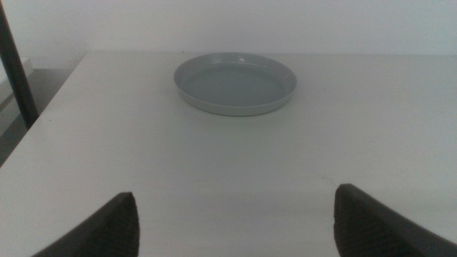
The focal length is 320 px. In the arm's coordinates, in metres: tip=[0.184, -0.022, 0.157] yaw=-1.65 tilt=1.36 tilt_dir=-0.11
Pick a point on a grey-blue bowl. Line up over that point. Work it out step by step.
Grey-blue bowl: pixel (235, 83)
Going straight down, the gripper lands: below the image
Error right in the image ≈ 0.023 m
Error up in the image ≈ 0.397 m
Image right, in the arm's axes = (cos(yaw), sin(yaw)) = (cos(-1.65), sin(-1.65)) = (-0.079, -0.997)
Image up, in the arm's axes = (-sin(yaw), cos(yaw)) = (0.997, -0.079)
Move = error right × image right + error up × image up = 0.023 × (-0.079, -0.997) + 0.397 × (0.997, -0.079) = (0.394, -0.054) m
Target = tip + move = (0.184, -0.022) + (0.394, -0.054) = (0.578, -0.076) m
Distance to move = √(0.394² + (-0.054)²) = 0.398 m
Lined up before moving (within 0.02 m)? 0.398 ≥ 0.02, so no
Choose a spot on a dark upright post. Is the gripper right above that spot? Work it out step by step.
Dark upright post: pixel (18, 68)
Going straight down, the gripper lands: below the image
Error right in the image ≈ -0.246 m
Error up in the image ≈ 0.282 m
Image right, in the arm's axes = (cos(yaw), sin(yaw)) = (cos(-1.65), sin(-1.65)) = (-0.079, -0.997)
Image up, in the arm's axes = (-sin(yaw), cos(yaw)) = (0.997, -0.079)
Move = error right × image right + error up × image up = -0.246 × (-0.079, -0.997) + 0.282 × (0.997, -0.079) = (0.301, 0.223) m
Target = tip + move = (0.184, -0.022) + (0.301, 0.223) = (0.485, 0.201) m
Distance to move = √(0.301² + 0.223²) = 0.375 m
Lined up (within 0.02 m)? 0.375 ≥ 0.02, so no
